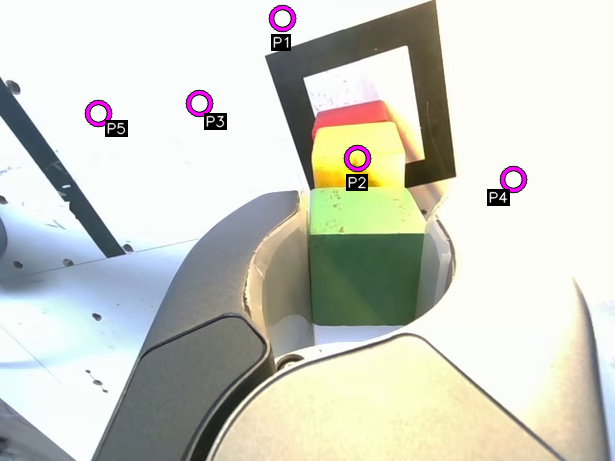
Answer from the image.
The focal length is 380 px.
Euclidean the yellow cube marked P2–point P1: 104 mm
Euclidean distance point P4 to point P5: 279 mm
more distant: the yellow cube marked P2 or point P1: point P1
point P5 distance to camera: 249 mm
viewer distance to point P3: 238 mm
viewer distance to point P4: 245 mm
